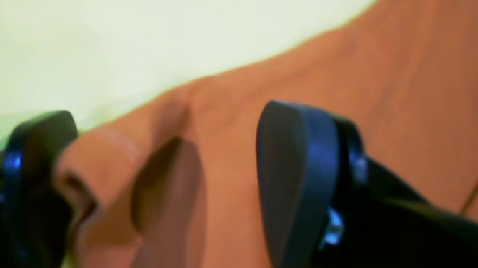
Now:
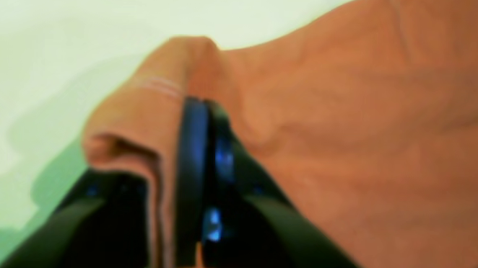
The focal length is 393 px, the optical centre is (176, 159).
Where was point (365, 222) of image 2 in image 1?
hidden
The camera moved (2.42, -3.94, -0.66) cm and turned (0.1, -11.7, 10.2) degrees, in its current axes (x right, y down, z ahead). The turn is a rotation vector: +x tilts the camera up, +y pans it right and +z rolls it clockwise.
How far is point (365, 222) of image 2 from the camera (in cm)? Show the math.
In image 1: hidden, so can't triangulate
Depth by eye ≈ 15.7 cm
